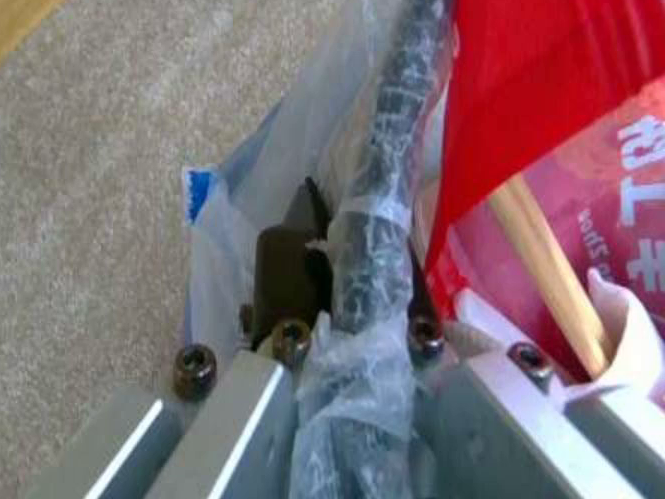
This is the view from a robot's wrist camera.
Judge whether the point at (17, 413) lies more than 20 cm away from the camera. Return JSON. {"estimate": true}
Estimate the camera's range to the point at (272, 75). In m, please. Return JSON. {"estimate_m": 0.466}
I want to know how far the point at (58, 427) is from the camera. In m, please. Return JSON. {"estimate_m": 0.332}
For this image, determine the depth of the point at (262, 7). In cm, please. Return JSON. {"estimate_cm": 48.5}
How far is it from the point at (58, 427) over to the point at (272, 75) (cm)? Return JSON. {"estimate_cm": 29.4}
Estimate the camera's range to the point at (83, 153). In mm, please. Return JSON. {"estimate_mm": 392}
